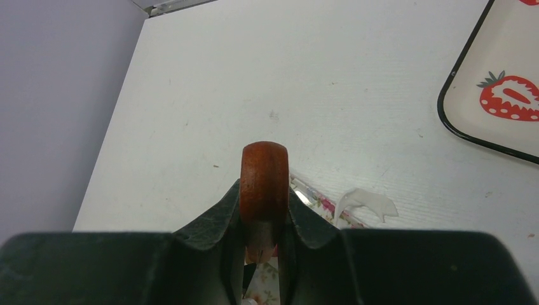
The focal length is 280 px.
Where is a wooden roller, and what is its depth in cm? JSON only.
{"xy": [264, 158], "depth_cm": 9.0}
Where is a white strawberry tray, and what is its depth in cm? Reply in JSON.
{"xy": [489, 94], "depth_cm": 29.0}
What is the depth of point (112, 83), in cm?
73.7
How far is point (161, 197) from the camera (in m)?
0.516
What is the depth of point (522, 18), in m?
0.293
